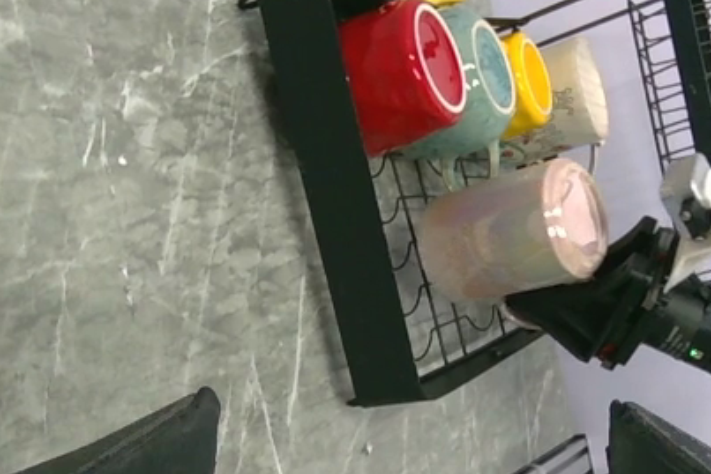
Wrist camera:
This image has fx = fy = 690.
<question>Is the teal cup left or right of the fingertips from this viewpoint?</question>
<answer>Right.</answer>
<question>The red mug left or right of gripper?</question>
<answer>Left.</answer>
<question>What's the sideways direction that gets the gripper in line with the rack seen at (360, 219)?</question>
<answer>Left.</answer>
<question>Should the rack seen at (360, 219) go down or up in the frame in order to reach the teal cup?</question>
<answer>Up.</answer>
